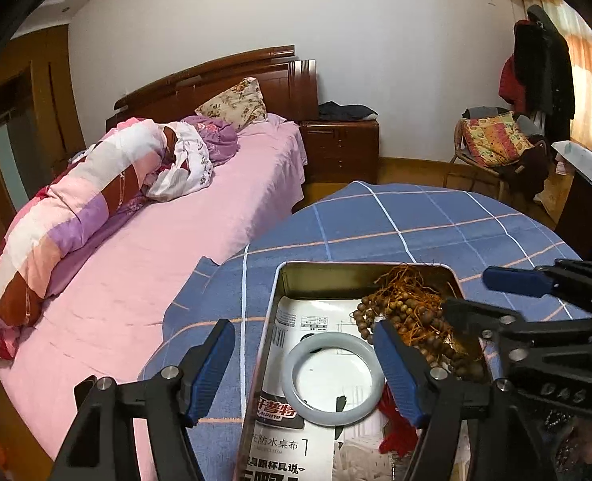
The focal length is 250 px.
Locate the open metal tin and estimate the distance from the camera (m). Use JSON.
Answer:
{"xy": [364, 269], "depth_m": 0.203}

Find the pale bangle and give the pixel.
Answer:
[333, 378]

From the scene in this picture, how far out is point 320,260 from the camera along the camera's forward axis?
256 millimetres

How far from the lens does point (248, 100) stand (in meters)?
1.450

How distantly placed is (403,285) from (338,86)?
1948 millimetres

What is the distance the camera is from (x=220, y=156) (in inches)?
40.71

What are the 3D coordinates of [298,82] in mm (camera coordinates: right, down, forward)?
(10, -1111, 1475)

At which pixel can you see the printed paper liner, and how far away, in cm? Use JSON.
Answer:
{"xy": [300, 435], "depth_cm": 12.2}

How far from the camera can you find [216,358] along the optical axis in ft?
0.283

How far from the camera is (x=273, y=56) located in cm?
143.7

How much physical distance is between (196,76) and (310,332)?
2.103 meters

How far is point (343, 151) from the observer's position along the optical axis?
159.7cm

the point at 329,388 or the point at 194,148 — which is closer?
the point at 329,388

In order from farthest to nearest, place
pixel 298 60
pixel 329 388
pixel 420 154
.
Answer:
pixel 420 154
pixel 298 60
pixel 329 388

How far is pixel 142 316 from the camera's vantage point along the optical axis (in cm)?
39.5

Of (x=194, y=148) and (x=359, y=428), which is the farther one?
(x=194, y=148)

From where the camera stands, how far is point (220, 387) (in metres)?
0.153

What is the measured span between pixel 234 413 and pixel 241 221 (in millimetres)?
550

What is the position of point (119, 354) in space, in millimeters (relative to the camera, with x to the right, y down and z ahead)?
(-323, 196, 324)

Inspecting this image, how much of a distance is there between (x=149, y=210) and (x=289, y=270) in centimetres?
76.8
